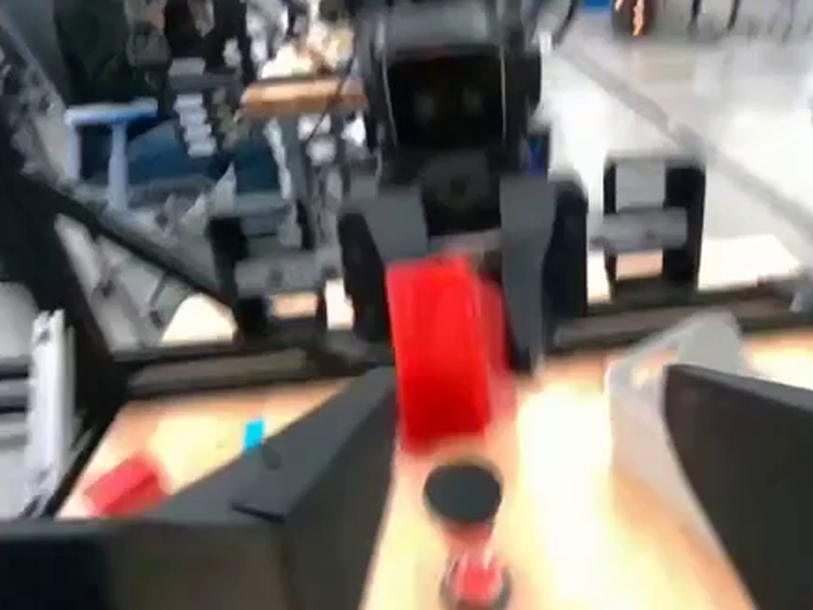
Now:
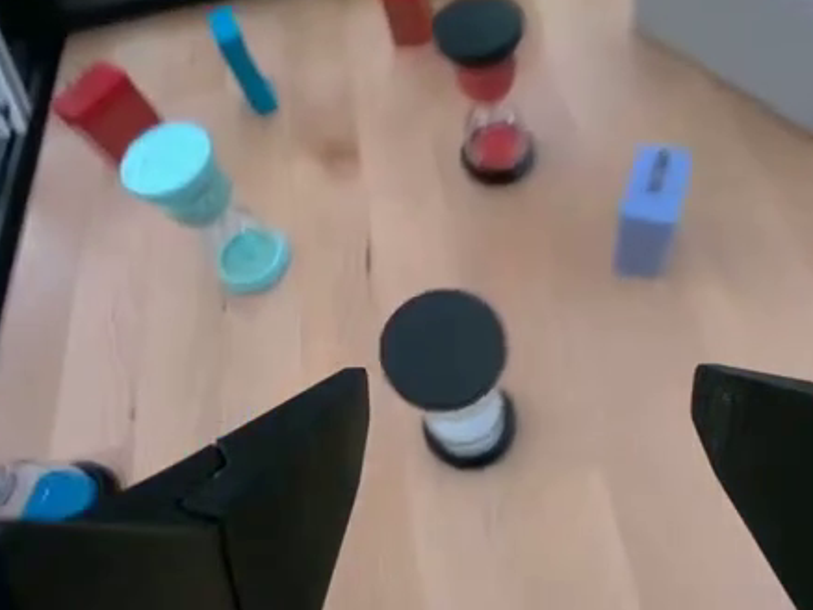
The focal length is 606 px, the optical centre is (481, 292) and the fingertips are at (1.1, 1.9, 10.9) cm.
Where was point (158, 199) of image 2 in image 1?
out of view
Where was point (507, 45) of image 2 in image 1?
[488, 510]
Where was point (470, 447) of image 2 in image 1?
out of view
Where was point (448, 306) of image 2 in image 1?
out of view
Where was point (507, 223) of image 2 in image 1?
out of view
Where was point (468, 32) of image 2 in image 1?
[456, 496]
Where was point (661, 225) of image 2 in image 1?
out of view
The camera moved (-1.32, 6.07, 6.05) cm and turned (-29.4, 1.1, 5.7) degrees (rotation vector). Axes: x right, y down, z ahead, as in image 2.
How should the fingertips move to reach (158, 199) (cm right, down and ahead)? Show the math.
Same point in image 1: out of view, so can't triangulate
Estimated depth ≈ 27.6 cm
Right of the camera = (x − centre x) × depth / focal length = (158 − 481) × 27.6 / 606 = -14.7 cm
Down from the camera = (y − centre y) × depth / focal length = (199 − 292) × 27.6 / 606 = -4.2 cm
Offset = (right, down, depth) − fingertips = (-14.7, -4.2, 27.6) − (1.1, 1.9, 10.9) = (-15.8, -6.1, 16.7) cm
Between the fingers? no
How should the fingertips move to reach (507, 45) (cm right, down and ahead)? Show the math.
Same point in image 1: (488, 510)
Lens distortion: small
Without the rotation = (488, 510) rotated by (29.4, -1.1, -5.7) degrees = (481, 189)
Disparity in y = 189 − 45 = 144 px
Pixels from centre = 189 − 292 = -103 px
Depth = (focal length × move down − pixels from centre × move ahead) / disparity = (606 × 6.07 − (-103) × 6.05) / 144 = (3678.42 − (-623.15)) / 144 = 4301.57 / 144 = 29.9 cm
Right of the camera = (x − centre x) × depth / focal length = (507 − 481) × 29.9 / 606 = 1.3 cm
Down from the camera = (y − centre y) × depth / focal length = (45 − 292) × 29.9 / 606 = -12.2 cm
Offset = (right, down, depth) − fingertips = (1.3, -12.2, 29.9) − (1.1, 1.9, 10.9) = (0.2, -14.1, 19.0) cm
Between the fingers? no
